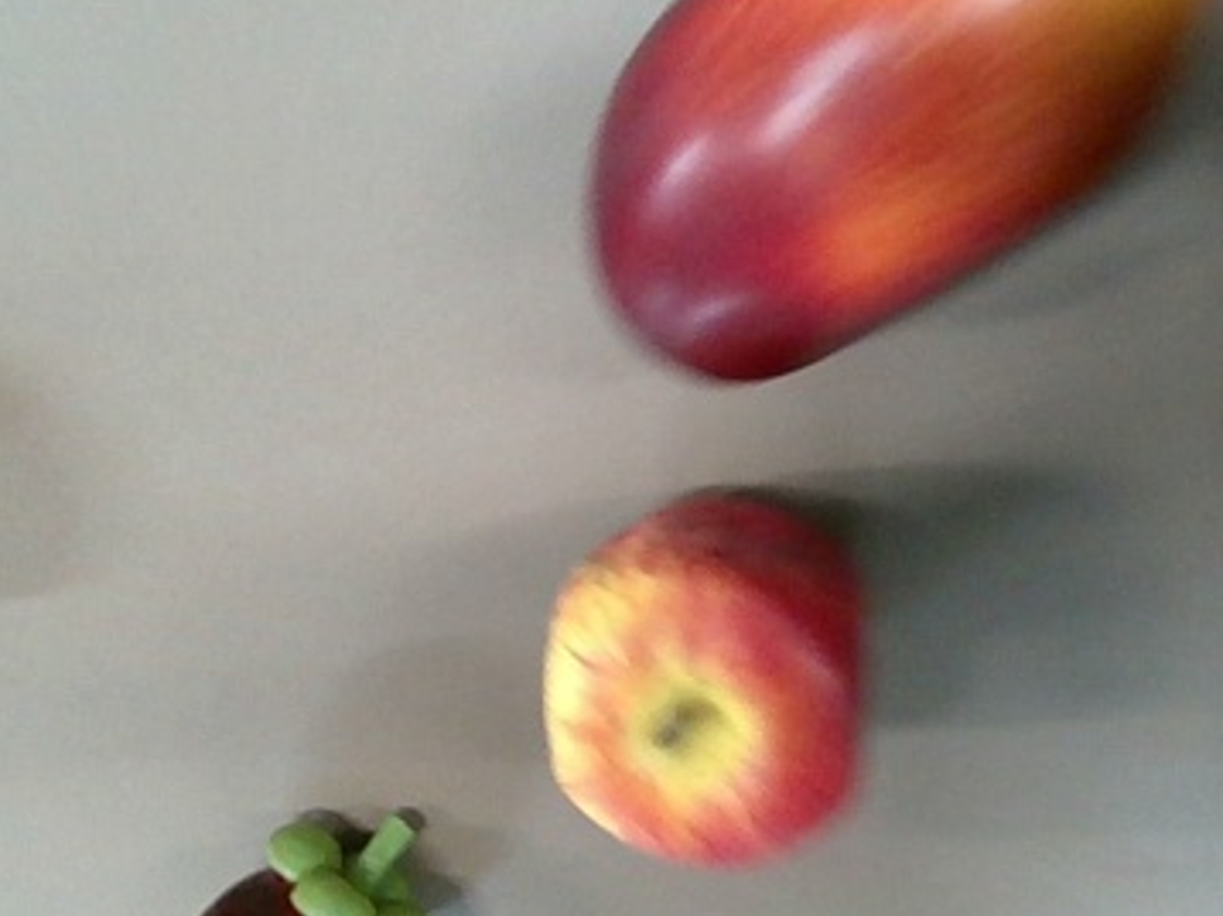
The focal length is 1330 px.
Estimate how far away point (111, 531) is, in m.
0.33
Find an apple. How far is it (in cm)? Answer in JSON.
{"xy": [705, 681], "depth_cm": 25.3}
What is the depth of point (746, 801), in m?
0.26
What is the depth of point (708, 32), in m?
0.20
